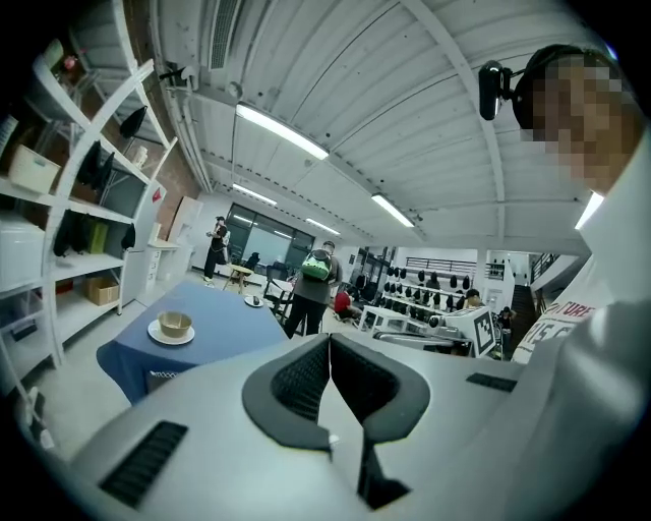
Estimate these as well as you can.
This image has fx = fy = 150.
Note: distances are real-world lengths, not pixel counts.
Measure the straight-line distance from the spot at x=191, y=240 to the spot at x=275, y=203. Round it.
Somewhere around 2.8 metres.
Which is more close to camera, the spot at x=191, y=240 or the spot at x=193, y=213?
It looks like the spot at x=193, y=213 is nearer.
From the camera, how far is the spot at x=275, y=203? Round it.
Depth: 3.8 metres.
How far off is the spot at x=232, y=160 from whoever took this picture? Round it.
I'd estimate 2.7 metres.
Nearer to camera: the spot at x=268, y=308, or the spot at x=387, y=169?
Pretty sure it's the spot at x=268, y=308.
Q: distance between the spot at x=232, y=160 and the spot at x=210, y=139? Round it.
Straight line: 0.7 metres.
